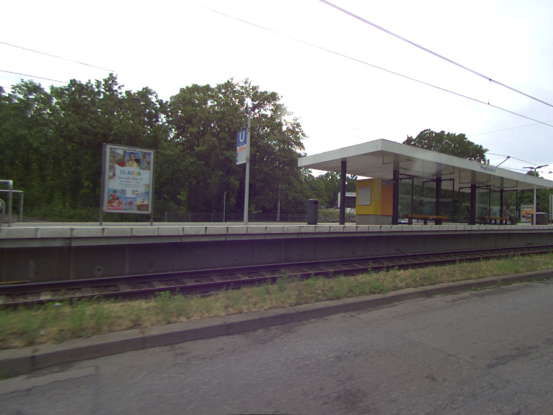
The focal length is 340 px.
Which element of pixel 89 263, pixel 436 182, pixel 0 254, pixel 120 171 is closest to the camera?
pixel 0 254

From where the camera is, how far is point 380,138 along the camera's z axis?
12643mm

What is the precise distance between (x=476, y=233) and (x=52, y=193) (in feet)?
133

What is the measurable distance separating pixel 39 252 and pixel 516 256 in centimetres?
1345

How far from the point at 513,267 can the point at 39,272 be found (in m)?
11.3

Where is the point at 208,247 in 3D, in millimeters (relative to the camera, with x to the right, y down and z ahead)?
(-1888, 1085, 9440)

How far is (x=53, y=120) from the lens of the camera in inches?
1374

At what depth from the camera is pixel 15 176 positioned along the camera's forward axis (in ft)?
107

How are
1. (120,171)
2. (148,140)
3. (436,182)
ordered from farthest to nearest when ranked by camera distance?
(148,140) → (436,182) → (120,171)

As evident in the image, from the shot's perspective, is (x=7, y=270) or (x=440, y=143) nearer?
(x=7, y=270)

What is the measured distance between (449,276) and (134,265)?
7.21 m

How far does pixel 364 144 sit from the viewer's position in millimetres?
13231

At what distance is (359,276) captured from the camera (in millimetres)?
6943

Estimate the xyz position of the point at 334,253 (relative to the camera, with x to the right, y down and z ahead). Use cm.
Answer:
(204, 155, 1204)

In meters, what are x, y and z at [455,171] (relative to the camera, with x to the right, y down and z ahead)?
(8.92, -1.73, 17.31)

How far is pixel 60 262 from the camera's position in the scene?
741 cm

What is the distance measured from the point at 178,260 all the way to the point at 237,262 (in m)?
1.76

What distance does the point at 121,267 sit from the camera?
8.10 m

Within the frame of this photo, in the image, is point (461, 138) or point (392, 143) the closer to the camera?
point (392, 143)

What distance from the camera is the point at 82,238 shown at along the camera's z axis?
7.12m

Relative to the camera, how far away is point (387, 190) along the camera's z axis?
16.0m

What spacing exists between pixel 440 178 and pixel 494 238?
4010 mm

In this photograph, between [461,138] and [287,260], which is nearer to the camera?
[287,260]
